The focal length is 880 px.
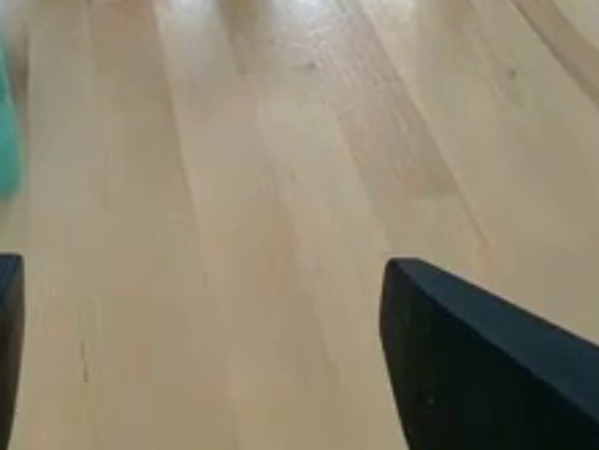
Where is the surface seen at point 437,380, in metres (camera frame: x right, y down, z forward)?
(0.013, 0.016, 0.097)

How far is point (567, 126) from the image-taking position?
0.527 metres

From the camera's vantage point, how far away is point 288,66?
56.9 centimetres

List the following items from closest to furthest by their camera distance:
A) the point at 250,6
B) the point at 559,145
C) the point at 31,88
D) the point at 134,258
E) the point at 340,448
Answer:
the point at 340,448
the point at 134,258
the point at 559,145
the point at 31,88
the point at 250,6

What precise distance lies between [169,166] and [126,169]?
0.026m

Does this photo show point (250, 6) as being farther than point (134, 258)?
Yes

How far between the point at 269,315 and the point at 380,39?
0.759 feet

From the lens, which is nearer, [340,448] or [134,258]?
[340,448]

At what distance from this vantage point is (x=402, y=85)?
0.554m

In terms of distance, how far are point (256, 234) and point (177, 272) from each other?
0.156 ft

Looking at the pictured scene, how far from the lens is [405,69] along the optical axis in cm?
56.4

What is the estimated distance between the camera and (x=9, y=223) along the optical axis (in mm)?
480

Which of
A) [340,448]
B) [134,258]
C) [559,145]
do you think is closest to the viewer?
[340,448]

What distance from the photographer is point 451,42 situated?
1.910 ft

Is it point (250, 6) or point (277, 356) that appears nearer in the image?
point (277, 356)

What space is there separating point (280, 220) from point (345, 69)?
0.441 feet

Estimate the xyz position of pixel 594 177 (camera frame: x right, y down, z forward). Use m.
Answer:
(0.151, -0.027, 0.501)

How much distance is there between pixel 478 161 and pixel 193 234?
0.531ft

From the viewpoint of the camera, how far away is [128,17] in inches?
24.18

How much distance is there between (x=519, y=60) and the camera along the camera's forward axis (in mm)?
567

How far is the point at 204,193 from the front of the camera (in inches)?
19.48

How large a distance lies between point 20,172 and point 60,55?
13.0cm

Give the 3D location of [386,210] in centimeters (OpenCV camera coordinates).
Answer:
(4.3, -0.9, 48.6)
